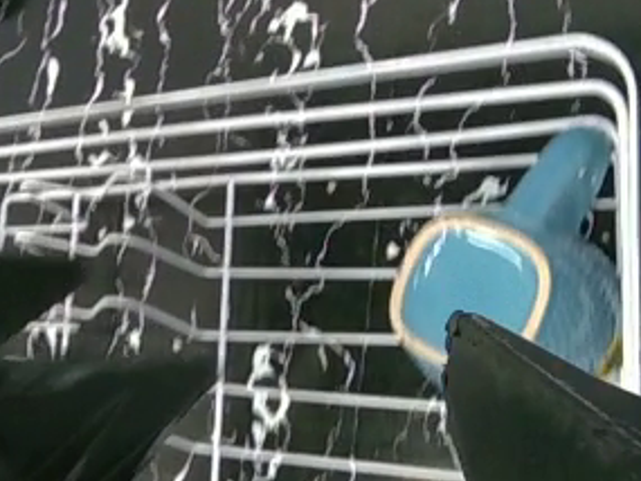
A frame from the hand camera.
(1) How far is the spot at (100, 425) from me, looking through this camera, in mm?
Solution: 254
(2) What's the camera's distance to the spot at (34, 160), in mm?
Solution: 567
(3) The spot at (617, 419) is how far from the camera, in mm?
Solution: 102
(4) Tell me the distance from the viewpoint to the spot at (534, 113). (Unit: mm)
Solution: 429
